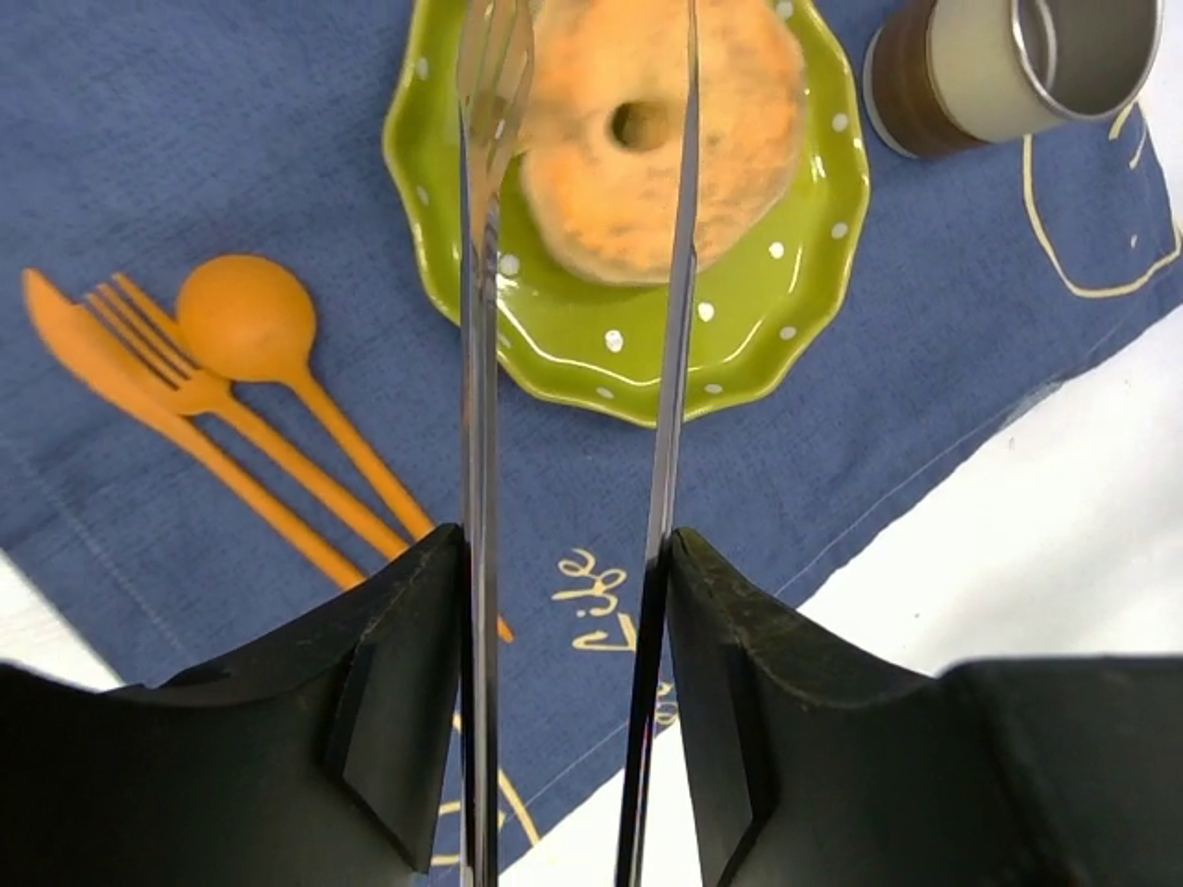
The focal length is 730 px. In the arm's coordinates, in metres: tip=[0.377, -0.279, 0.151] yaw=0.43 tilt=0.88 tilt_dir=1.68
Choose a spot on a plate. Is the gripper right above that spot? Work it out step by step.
Plate: at (581, 342)
Going straight down, the gripper lands at: (457, 474)
Offset right in the picture ≈ 0.048 m
Offset up in the picture ≈ 0.050 m
Picture right, in the arm's axes = (cos(yaw), sin(yaw)) = (cos(0.43), sin(0.43)) = (0.909, 0.417)
Picture up, in the arm's axes = (-sin(yaw), cos(yaw)) = (-0.417, 0.909)
Move = offset right × picture right + offset up × picture up = 0.048 × (0.909, 0.417) + 0.050 × (-0.417, 0.909) = (0.023, 0.065) m
Target = tip + move = (0.377, -0.279) + (0.023, 0.065) = (0.400, -0.214) m
Distance to move = √(0.023² + 0.065²) = 0.069 m
Lined up (within 0.02 m)? 0.069 ≥ 0.02, so no
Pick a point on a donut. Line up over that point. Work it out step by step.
Donut: at (605, 115)
Going straight down, the gripper lands at: (457, 474)
Offset right in the picture ≈ 0.039 m
Offset up in the picture ≈ 0.116 m
Picture right, in the arm's axes = (cos(yaw), sin(yaw)) = (cos(0.43), sin(0.43)) = (0.909, 0.417)
Picture up, in the arm's axes = (-sin(yaw), cos(yaw)) = (-0.417, 0.909)
Move = offset right × picture right + offset up × picture up = 0.039 × (0.909, 0.417) + 0.116 × (-0.417, 0.909) = (-0.013, 0.122) m
Target = tip + move = (0.377, -0.279) + (-0.013, 0.122) = (0.364, -0.157) m
Distance to move = √((-0.013)² + 0.122²) = 0.123 m
Lined up already (within 0.02 m)? 0.123 ≥ 0.02, so no
